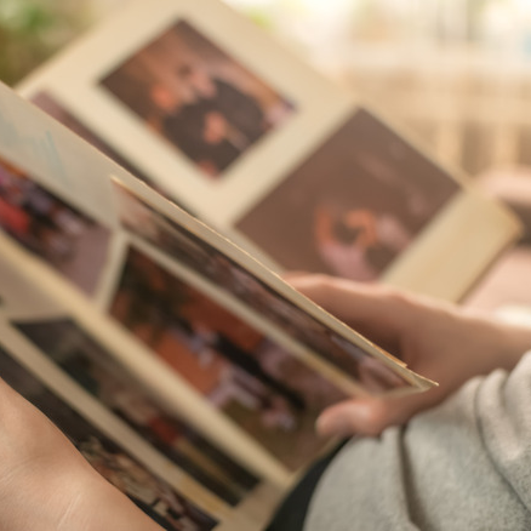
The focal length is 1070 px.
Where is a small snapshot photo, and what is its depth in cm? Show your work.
Position in the image: (256, 297)
Edge pixels: (115, 190), (387, 389)
Size in the image = √((387 - 115)² + (389 - 190)²) = 337 px
True size ≈ 13.7 cm
Depth = focal length · true size / size in the image = 1070 · 13.7 / 337 = 43.5 cm
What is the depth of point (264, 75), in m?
0.60
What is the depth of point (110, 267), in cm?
54.3
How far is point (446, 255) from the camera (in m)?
0.56
